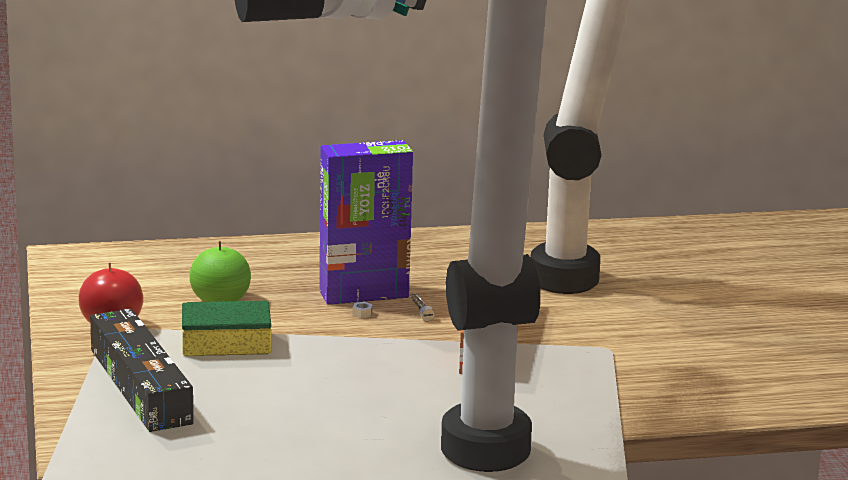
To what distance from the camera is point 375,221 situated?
85.32 inches

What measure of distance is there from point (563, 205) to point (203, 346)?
424mm

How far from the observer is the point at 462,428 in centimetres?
185.2

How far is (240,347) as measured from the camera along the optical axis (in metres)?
2.057

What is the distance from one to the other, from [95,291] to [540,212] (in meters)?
0.713

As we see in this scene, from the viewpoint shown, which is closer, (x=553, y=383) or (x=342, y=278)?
(x=553, y=383)

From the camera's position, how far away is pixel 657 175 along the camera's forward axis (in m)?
2.613

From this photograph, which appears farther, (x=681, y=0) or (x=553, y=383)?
(x=681, y=0)

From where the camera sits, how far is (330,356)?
6.776 feet

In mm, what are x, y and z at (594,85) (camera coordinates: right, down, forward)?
(178, -161, 2158)

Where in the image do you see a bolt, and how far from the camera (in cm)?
[424,309], 215.0 cm

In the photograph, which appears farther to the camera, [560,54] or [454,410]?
[560,54]

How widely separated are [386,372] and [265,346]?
0.126 metres

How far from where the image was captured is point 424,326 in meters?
2.145

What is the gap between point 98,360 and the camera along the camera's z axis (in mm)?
2039

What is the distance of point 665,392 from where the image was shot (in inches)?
79.40

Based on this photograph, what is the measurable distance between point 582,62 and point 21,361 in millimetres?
1769

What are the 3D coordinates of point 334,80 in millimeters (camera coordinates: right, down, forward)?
(-107, -191, 2483)

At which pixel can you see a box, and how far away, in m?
[365,221], 2.164 m
